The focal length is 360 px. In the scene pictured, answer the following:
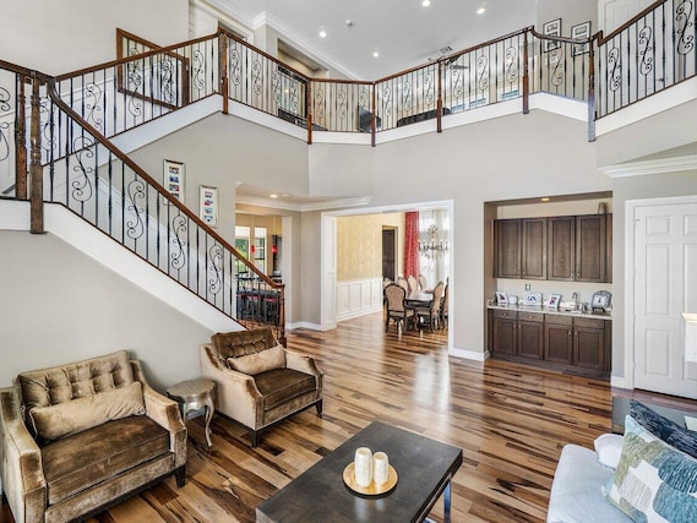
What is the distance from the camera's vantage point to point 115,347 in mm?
3060

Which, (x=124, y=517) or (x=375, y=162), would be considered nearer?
(x=124, y=517)

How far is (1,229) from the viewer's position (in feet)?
8.11

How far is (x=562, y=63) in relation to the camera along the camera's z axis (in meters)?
6.45

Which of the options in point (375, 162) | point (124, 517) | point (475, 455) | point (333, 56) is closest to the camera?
point (124, 517)

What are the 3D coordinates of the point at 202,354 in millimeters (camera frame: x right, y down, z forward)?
(-1471, 937, 3561)

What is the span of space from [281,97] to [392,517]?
7.70 m

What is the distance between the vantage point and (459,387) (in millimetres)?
4642

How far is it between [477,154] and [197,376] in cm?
500

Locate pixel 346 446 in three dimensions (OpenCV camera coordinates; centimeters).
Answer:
(-2, 121, 235)

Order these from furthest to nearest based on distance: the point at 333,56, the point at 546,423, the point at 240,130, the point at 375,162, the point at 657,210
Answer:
the point at 333,56
the point at 375,162
the point at 240,130
the point at 657,210
the point at 546,423

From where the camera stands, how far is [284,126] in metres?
6.03

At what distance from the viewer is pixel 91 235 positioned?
288 cm

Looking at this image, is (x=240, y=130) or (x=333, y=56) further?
(x=333, y=56)

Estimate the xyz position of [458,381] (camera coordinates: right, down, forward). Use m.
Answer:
(1.48, 1.62, 4.85)

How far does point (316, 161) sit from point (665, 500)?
6.08m

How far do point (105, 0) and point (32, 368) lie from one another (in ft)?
17.6

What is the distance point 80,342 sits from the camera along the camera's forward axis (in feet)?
9.38

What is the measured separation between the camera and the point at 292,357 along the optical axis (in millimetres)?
3944

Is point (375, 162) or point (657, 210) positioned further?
point (375, 162)

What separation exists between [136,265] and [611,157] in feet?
17.2

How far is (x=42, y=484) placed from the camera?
1.94 meters

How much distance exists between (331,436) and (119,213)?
3.52 meters
